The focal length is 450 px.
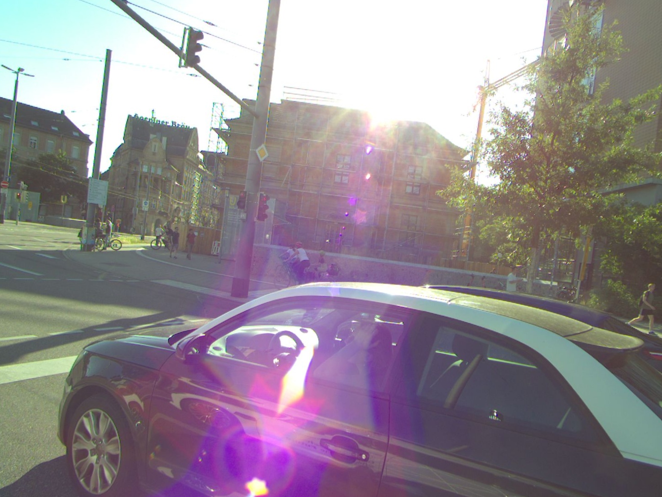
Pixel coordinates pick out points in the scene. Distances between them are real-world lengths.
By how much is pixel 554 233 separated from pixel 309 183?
28.9 metres

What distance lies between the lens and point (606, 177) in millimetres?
8589

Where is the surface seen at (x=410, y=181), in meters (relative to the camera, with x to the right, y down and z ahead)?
(6.57, -5.32, 37.18)

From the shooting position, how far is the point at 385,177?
36737mm

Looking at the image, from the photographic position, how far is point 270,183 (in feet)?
126

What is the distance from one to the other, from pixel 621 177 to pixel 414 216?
30289 mm

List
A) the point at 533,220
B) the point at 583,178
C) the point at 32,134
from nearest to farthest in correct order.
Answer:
1. the point at 583,178
2. the point at 533,220
3. the point at 32,134

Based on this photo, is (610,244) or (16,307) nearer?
(16,307)

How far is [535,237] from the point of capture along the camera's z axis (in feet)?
31.7

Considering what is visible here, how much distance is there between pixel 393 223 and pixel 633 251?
17.7 meters

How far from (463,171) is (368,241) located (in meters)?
27.9

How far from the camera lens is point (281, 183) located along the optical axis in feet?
125

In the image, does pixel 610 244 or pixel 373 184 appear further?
pixel 373 184

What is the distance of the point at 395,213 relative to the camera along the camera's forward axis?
38.2 metres

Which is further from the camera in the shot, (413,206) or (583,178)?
(413,206)

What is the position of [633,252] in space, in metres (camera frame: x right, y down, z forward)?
(16.54, 0.24, 24.51)

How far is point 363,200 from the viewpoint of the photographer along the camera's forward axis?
121 feet

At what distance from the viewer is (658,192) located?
26160 millimetres

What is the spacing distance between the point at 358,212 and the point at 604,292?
61.6ft

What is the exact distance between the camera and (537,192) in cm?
916

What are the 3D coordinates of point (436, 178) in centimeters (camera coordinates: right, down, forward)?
(901, -570, 3826)

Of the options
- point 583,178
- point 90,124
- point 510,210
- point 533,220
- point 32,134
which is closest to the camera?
point 583,178

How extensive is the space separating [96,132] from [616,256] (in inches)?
1147
